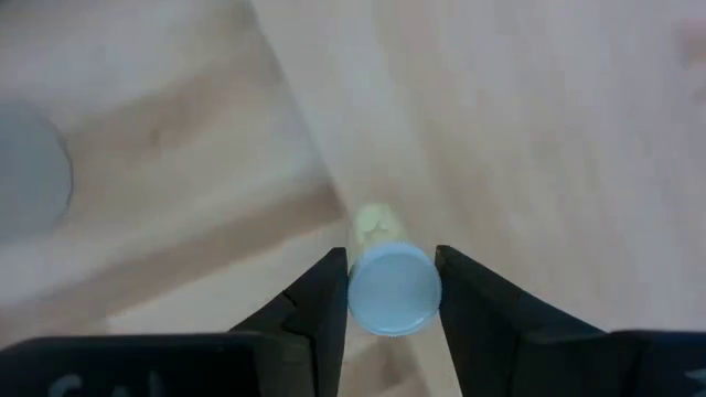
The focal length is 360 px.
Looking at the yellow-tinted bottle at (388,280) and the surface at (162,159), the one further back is the surface at (162,159).
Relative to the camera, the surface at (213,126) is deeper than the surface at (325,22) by 2.1 inches.
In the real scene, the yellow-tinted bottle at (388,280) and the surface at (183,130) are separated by 8.2 inches, point to point.
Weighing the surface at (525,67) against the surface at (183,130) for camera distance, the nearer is the surface at (525,67).
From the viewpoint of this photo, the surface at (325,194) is 9.7 inches away.
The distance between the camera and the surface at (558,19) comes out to 7.3 inches.
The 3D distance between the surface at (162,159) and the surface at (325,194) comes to 4.6 inches.
